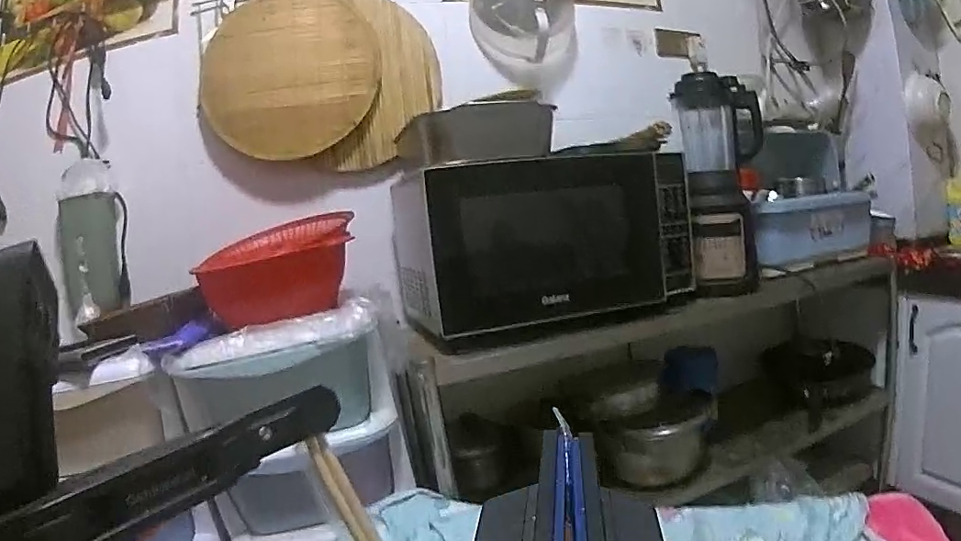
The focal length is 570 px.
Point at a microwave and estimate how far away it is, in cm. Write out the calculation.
Position in the image: (512, 248)
Edges: (534, 157), (551, 324)
Apparent span = √((551 - 534)² + (324 - 157)²) = 168 px
True span ≈ 26.3 cm
Depth = focal length · true span / apparent span = 570 · 26.3 / 168 = 89.2 cm
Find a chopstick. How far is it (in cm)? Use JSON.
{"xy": [333, 476], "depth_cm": 21.5}
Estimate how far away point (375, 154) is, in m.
1.072
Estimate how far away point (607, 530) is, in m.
0.093
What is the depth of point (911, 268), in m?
1.241
